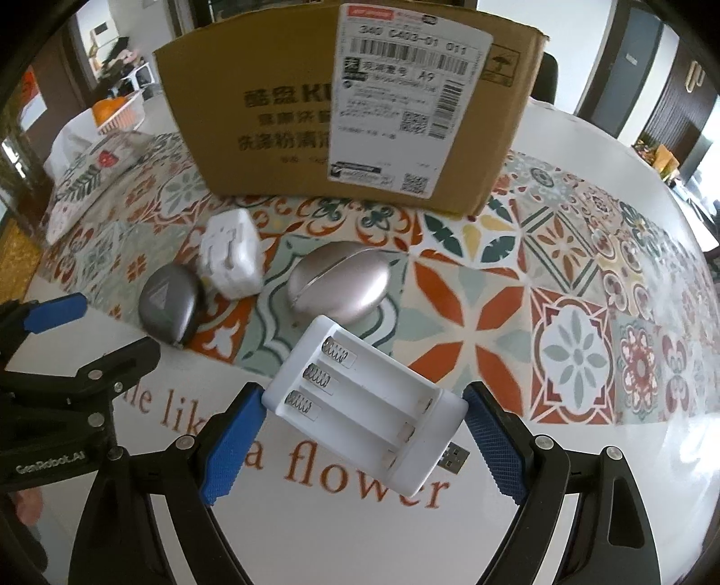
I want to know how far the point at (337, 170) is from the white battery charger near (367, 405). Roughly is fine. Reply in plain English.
The distance is about 6 inches.
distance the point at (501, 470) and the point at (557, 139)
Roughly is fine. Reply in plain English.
Approximately 18 inches.
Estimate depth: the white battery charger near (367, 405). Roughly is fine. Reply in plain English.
About 4 inches.
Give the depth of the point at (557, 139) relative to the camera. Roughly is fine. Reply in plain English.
It's about 11 inches away.
